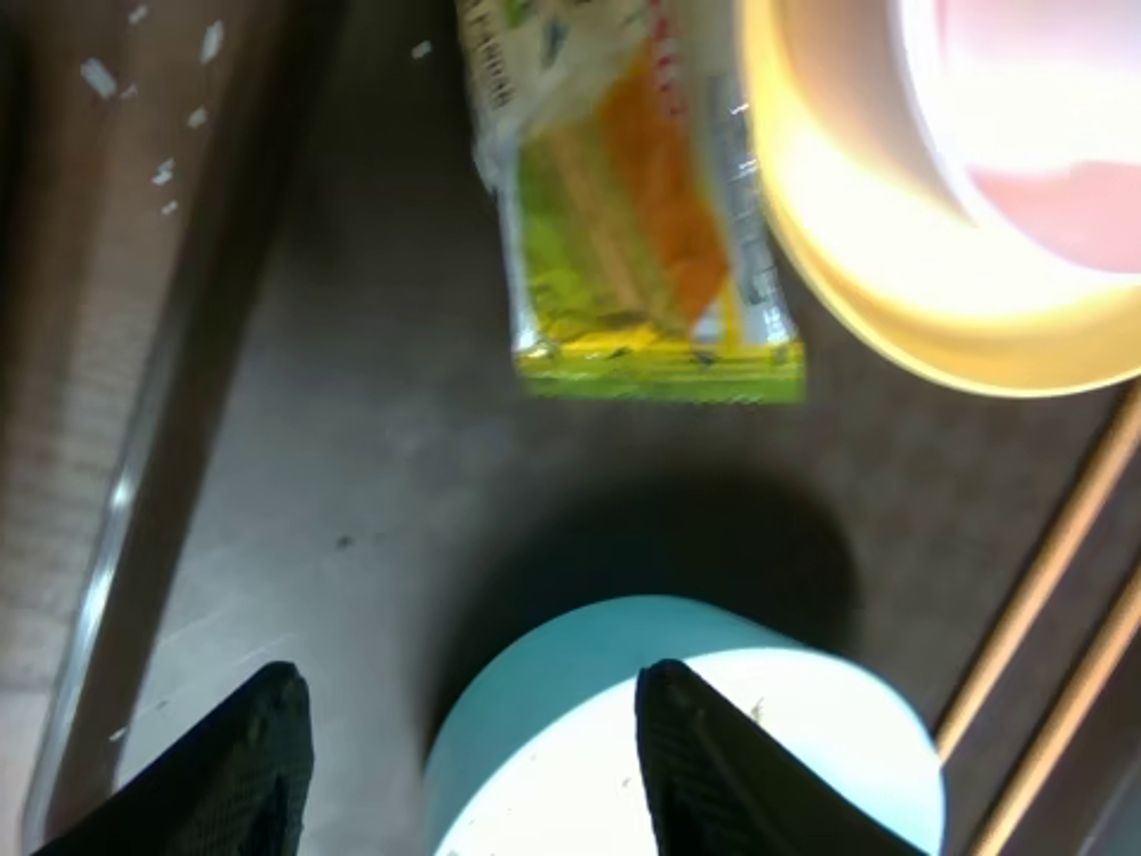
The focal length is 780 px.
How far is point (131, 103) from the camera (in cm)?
13.7
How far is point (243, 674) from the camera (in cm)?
17.2
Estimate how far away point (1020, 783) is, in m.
0.239
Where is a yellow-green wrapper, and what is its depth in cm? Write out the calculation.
Pixel: (638, 203)
Endpoints: (499, 226), (753, 175)
Span in pixels = sqrt((753 - 499)**2 + (226 - 175)**2) = 259 px
Physical span ~ 4.6 cm
Distance = focal length * physical span / span in pixels = 780 * 4.6 / 259 = 13.9 cm
